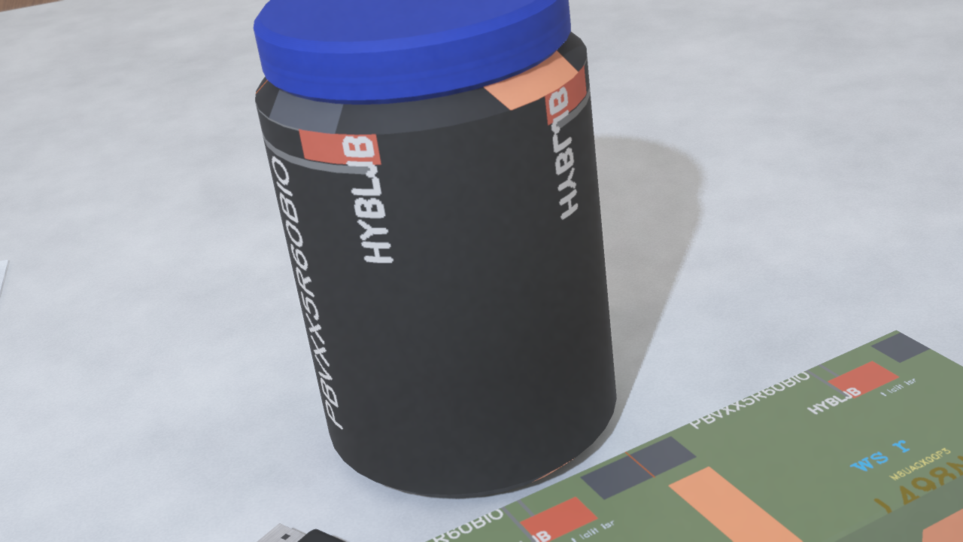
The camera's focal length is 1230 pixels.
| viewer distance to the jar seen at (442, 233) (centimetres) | 28.8 |
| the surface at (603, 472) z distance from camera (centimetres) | 27.7 |
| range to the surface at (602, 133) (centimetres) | 54.2 |
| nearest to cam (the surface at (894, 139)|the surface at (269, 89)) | surface at (269, 89) |
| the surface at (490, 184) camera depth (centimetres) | 28.5 |
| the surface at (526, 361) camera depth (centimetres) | 31.0 |
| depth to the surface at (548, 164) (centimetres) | 29.3 |
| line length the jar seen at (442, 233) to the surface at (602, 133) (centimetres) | 26.7 |
